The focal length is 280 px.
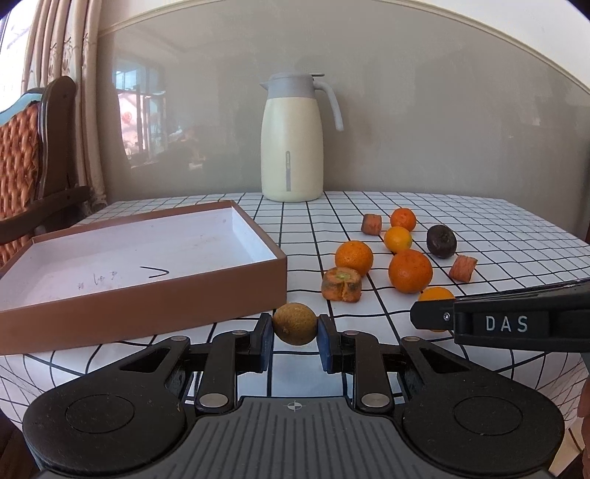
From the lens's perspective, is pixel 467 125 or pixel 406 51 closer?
pixel 406 51

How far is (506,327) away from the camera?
0.08 metres

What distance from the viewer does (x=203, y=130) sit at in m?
0.62

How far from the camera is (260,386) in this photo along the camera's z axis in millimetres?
156

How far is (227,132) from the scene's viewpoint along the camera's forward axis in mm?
620

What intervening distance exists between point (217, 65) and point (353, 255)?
0.60m

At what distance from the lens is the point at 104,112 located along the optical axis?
0.57 m

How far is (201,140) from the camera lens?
62.7 centimetres

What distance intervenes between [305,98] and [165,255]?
392 millimetres

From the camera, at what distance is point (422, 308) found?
153mm

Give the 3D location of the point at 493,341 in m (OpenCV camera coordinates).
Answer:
(0.077, 0.034, 0.083)

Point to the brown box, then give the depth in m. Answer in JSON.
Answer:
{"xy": [148, 295], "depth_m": 0.177}

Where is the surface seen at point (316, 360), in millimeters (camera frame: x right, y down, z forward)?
(15, 72, 176)

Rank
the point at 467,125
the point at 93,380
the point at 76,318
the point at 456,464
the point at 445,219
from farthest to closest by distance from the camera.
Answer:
the point at 467,125
the point at 445,219
the point at 76,318
the point at 93,380
the point at 456,464

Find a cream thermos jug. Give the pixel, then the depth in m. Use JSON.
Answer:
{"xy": [291, 138], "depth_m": 0.500}

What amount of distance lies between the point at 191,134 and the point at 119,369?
0.68 metres

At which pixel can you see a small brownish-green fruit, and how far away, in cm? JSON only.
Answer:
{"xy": [295, 323], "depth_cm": 13.9}

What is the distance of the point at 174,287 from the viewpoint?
184 mm

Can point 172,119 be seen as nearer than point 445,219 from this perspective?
No

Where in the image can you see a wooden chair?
(33, 162)

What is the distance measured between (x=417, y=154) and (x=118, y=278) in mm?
702
